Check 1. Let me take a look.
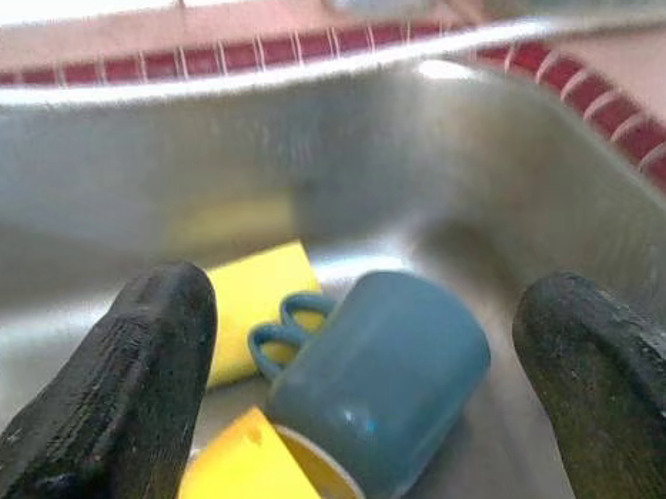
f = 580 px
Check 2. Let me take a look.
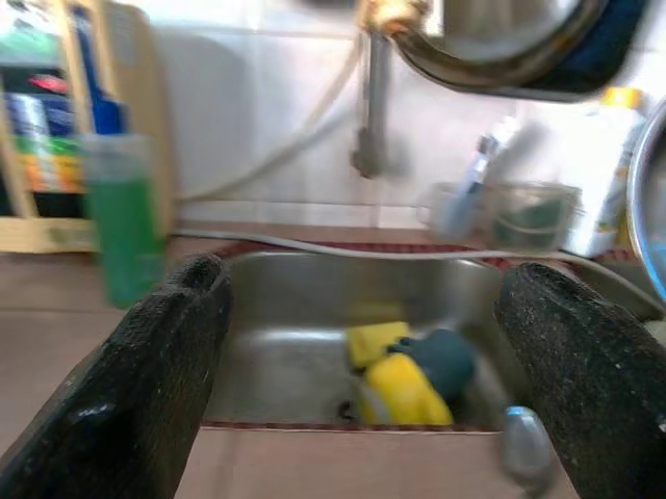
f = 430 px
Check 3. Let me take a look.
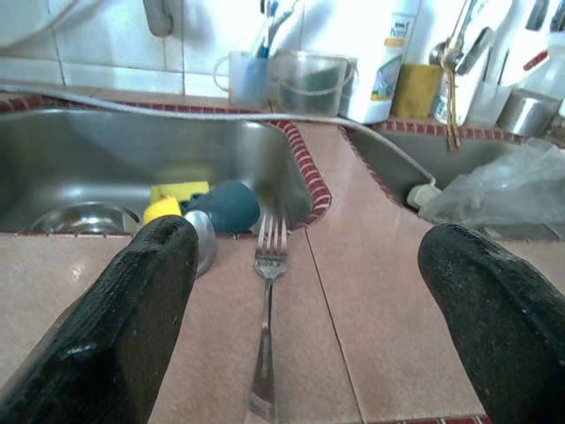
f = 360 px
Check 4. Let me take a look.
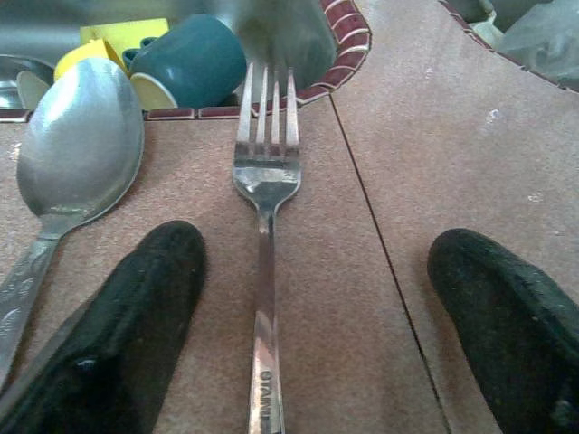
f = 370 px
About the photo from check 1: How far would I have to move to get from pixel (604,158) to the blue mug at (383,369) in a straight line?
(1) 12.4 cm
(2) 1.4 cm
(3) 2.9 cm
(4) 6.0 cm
(1)
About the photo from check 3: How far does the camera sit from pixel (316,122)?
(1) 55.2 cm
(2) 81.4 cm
(1)
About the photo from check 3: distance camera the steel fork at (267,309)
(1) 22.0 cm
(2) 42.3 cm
(1)
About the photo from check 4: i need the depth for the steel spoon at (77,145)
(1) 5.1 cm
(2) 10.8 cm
(2)
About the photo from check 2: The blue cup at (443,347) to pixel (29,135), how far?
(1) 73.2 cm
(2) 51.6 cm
(2)
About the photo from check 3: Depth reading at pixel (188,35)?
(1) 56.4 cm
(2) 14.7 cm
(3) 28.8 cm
(1)
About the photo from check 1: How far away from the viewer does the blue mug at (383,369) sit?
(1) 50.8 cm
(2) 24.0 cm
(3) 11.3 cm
(2)
